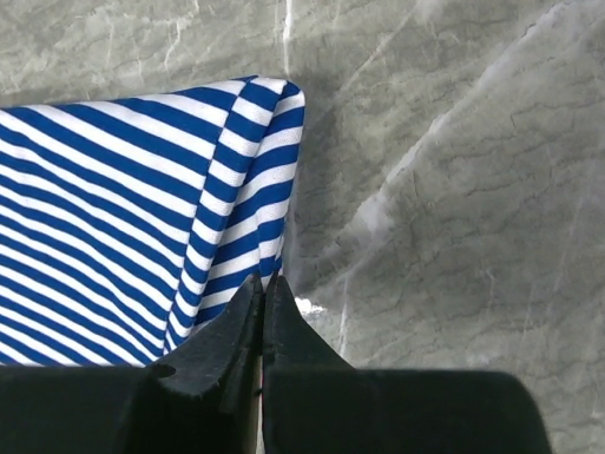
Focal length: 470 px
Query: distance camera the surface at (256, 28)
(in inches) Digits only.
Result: 5.8
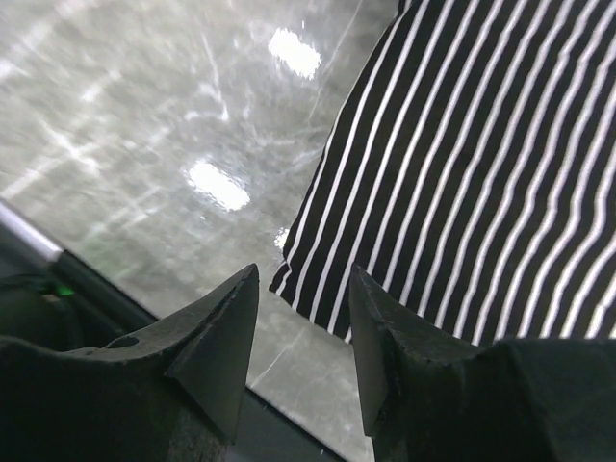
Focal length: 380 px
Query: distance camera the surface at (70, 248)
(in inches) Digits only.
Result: 8.8
